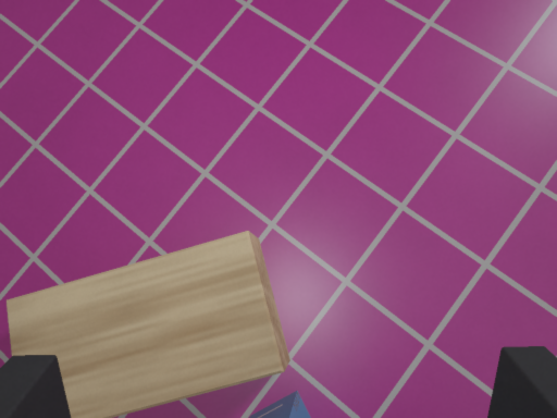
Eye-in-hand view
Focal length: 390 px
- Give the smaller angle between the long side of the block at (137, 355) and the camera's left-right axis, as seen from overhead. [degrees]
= 15
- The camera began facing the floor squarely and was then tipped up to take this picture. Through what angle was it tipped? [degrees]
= 14
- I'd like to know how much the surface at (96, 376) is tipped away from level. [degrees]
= 0
